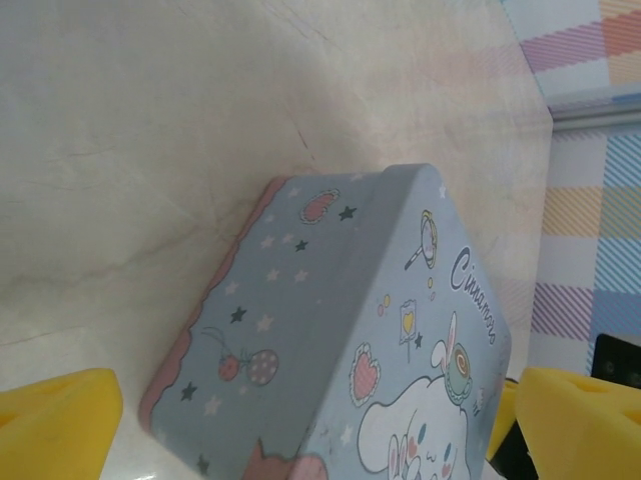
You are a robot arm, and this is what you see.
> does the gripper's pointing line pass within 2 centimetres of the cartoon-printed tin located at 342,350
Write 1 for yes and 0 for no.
1
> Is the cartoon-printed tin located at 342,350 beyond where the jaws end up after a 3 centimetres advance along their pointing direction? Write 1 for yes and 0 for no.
0
